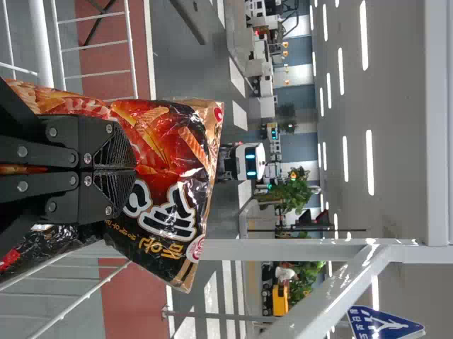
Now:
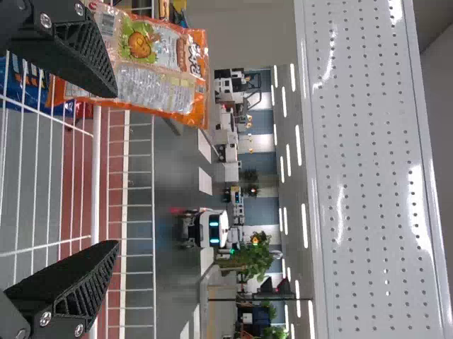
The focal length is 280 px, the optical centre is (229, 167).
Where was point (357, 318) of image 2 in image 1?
out of view
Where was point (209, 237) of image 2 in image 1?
[246, 170]
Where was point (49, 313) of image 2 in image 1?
on the gripper
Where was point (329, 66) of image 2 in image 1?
out of view
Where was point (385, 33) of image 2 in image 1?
out of view
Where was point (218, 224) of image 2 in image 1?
[254, 156]
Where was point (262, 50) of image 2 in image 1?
out of view
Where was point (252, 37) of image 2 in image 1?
out of view
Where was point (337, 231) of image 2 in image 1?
out of view
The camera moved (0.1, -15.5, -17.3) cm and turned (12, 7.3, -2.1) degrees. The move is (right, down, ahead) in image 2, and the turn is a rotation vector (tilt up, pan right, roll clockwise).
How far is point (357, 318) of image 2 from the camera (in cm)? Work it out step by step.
Same point in image 1: out of view, so can't triangulate
Depth by eye ≈ 40.1 cm
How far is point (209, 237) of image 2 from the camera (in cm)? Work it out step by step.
Same point in image 1: (246, 170)
Lens distortion: small
Corrected for the turn = (246, 170) rotated by (-12, -7.3, 2.1) degrees = (209, 230)
Parallax in y = 230 - 237 = -7 px, too small to triangulate
Depth by eye ≈ 430.3 cm
